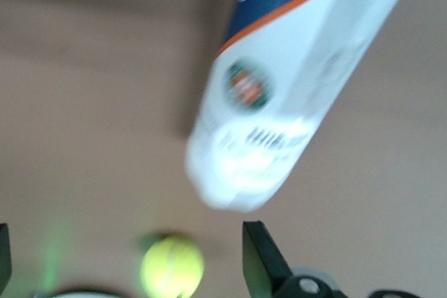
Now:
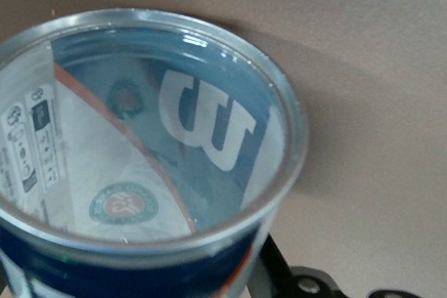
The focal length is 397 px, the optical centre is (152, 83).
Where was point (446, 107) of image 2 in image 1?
out of view
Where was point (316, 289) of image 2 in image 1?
on the gripper
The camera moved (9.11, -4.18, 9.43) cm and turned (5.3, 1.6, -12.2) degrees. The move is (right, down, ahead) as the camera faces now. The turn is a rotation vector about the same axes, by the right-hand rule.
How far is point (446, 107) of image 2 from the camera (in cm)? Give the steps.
In image 1: out of view, so can't triangulate
Depth ≈ 11.3 cm
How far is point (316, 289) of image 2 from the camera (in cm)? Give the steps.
In image 1: it moves with the camera, so can't triangulate
Depth ≈ 10.1 cm
